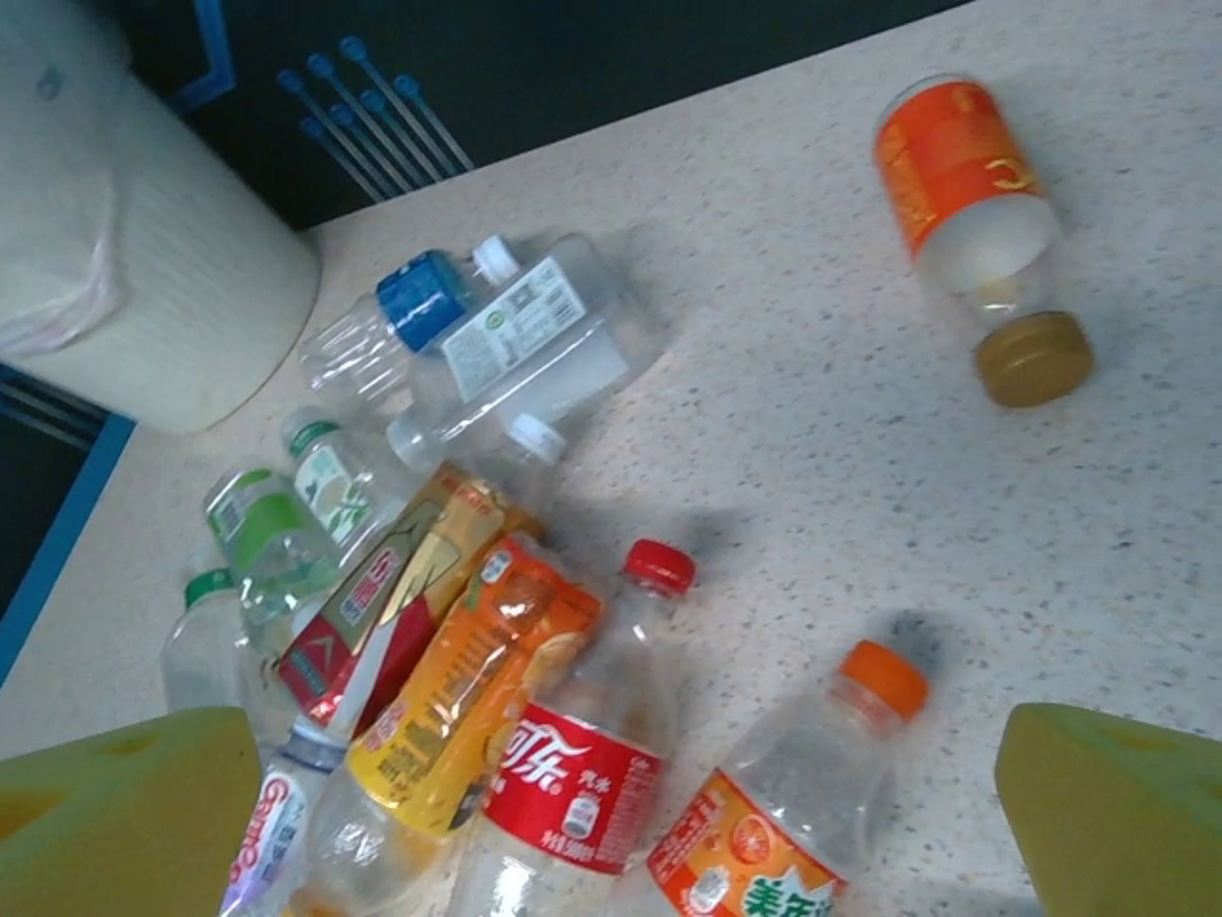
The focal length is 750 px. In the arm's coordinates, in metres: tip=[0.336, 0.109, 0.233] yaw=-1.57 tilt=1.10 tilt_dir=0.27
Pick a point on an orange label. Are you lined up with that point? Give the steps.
Orange label: at (948, 153)
Going straight down, the gripper lands at: (919, 870)
Offset right in the picture ≈ 0.080 m
Offset up in the picture ≈ 0.264 m
Picture right, in the arm's axes = (cos(yaw), sin(yaw)) = (cos(-1.57), sin(-1.57)) = (0.001, -1.000)
Picture up, in the arm's axes = (-sin(yaw), cos(yaw)) = (1.000, 0.001)
Move = offset right · picture right + offset up · picture up = 0.080 · (0.001, -1.000) + 0.264 · (1.000, 0.001) = (0.264, -0.080) m
New position = tip + move = (0.336, 0.109) + (0.264, -0.080) = (0.600, 0.029) m
Distance to move = √(0.264² + (-0.080)²) = 0.276 m
Lined up (within 0.02 m)? 0.276 ≥ 0.02, so no
